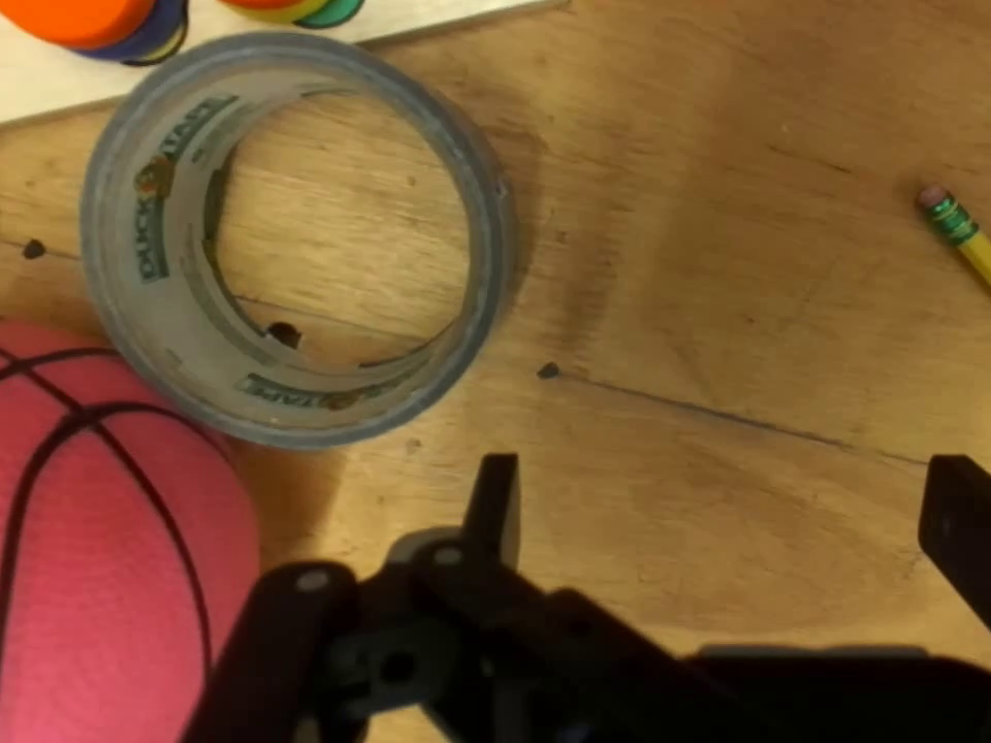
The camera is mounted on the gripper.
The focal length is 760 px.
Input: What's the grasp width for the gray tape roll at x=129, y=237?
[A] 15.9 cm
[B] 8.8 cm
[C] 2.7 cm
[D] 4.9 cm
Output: B
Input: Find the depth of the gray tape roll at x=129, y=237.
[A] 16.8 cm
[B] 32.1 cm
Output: A
